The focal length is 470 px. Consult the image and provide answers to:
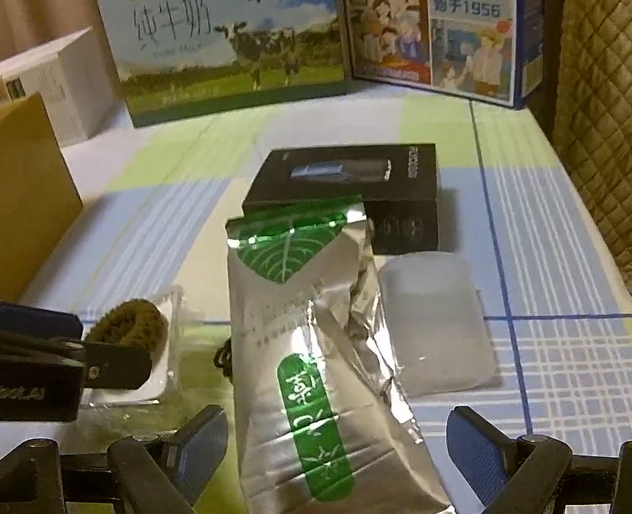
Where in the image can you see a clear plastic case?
[435, 324]

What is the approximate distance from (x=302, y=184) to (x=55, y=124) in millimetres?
436

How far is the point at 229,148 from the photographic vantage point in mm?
482

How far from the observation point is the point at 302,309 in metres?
0.215

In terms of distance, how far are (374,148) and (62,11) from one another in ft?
5.094

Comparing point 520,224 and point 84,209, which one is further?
point 84,209

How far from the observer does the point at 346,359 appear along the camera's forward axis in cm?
20.1

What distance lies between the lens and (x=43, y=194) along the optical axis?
378 mm

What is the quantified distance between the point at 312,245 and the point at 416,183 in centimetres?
9.3

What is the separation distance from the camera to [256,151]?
46.7cm

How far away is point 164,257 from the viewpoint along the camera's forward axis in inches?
13.96

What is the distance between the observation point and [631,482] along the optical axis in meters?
0.062

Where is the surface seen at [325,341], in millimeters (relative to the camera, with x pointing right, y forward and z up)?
(4, 202, -36)

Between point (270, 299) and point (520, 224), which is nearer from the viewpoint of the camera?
point (270, 299)

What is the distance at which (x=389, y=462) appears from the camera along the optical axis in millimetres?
179

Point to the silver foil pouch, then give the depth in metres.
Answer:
[319, 369], 0.196 metres

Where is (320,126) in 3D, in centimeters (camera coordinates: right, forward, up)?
(0.4, 49.2, 13.7)

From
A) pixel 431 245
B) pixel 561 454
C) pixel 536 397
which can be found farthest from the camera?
pixel 431 245

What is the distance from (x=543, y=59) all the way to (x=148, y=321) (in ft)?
1.652
